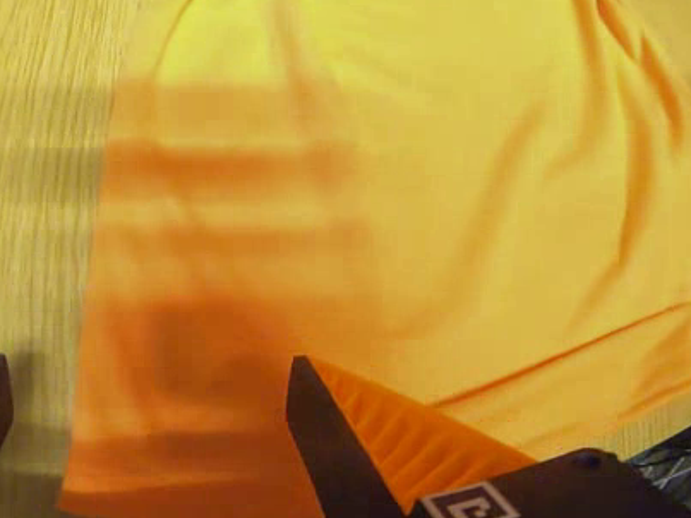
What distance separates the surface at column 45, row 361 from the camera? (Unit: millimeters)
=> I'd say 174 millimeters.
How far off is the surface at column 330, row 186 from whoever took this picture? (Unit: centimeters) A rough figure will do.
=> Close to 23 centimeters.
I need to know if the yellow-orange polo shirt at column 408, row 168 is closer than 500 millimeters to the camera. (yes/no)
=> Yes
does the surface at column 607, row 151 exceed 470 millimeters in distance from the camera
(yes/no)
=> No
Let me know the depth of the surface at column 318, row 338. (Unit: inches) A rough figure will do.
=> Depth: 8 inches.
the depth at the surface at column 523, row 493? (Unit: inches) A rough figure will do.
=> Estimated at 4 inches.
